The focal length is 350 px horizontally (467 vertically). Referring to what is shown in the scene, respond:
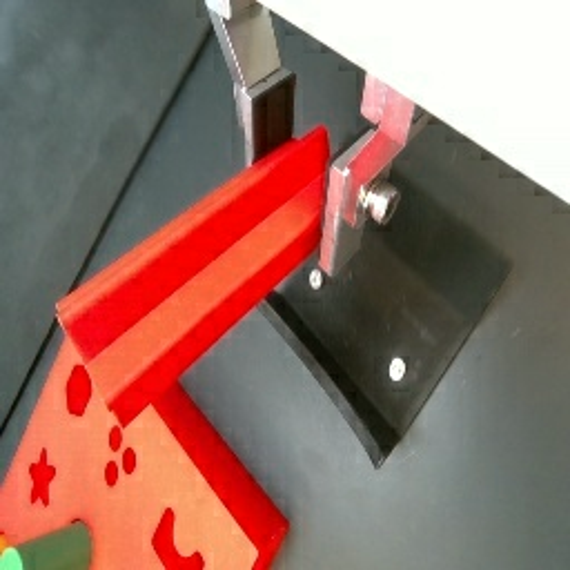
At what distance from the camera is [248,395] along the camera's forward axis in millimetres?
287

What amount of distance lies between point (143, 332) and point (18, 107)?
35.0cm

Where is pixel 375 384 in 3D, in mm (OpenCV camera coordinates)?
(66, 50, 238)

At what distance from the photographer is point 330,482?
0.249 metres

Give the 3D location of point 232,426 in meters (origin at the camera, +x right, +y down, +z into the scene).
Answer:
(-0.038, 0.086, 0.289)

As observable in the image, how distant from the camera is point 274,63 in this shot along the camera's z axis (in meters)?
0.137

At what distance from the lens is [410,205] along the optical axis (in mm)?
244

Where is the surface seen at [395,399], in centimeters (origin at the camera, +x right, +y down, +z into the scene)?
(7.8, 5.6, 23.1)

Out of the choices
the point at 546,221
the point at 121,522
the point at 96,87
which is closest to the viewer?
the point at 546,221

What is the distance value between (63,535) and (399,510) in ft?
0.805

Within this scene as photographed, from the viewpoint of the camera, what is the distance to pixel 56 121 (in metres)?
0.349

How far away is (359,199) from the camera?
0.118 metres

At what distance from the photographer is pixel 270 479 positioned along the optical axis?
0.268 meters

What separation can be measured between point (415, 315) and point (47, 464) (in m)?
0.323

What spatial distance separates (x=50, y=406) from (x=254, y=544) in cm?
22.1

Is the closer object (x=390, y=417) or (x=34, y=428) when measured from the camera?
(x=390, y=417)

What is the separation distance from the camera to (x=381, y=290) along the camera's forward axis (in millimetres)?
245

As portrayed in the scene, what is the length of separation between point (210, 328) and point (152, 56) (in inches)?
12.68

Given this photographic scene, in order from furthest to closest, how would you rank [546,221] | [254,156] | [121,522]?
[121,522]
[546,221]
[254,156]

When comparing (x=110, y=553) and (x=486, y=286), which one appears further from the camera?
(x=110, y=553)

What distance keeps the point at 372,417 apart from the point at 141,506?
17.6 cm

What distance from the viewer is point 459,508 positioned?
0.213m

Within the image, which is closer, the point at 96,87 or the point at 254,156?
the point at 254,156
